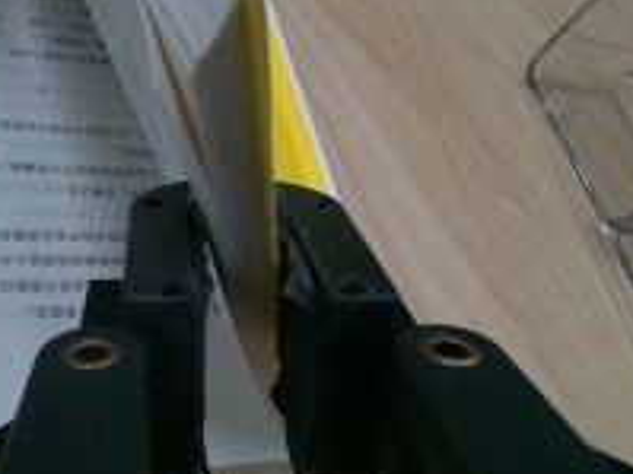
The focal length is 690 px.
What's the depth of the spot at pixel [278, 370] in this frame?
9.0 centimeters

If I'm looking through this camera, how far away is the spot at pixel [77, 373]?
6.5 centimeters

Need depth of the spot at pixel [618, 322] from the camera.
24.7 centimeters

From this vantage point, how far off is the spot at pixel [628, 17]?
27.7 centimeters

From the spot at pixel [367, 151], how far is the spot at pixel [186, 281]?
16.3 centimeters

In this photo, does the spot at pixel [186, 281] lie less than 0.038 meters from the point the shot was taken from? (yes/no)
no

